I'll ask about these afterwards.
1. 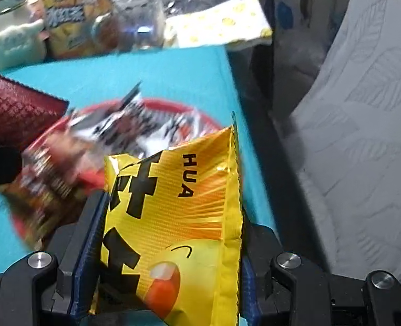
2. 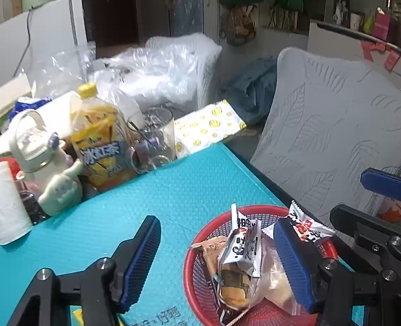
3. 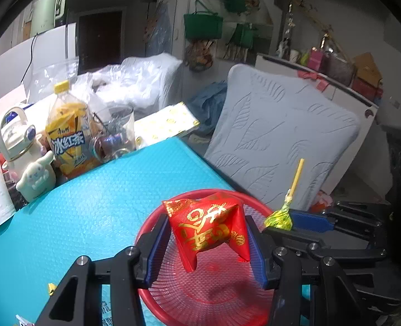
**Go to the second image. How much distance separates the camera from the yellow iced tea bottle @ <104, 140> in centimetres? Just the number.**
32.4

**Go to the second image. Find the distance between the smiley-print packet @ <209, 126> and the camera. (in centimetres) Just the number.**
46.9

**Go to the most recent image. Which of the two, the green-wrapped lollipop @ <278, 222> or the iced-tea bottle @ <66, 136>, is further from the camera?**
iced-tea bottle

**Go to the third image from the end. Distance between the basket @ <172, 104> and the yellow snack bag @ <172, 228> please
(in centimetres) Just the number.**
21.0

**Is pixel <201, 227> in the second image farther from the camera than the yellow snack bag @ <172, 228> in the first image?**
Yes.

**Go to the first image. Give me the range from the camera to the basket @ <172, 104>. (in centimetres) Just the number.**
28.9

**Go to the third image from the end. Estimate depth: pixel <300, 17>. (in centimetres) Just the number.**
196.4

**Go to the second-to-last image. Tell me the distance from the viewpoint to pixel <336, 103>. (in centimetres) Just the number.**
46.0

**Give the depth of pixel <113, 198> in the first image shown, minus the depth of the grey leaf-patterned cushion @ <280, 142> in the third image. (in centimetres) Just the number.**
-36.1

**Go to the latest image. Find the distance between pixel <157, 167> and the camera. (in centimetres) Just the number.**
31.1

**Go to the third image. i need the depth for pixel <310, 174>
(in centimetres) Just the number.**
41.1

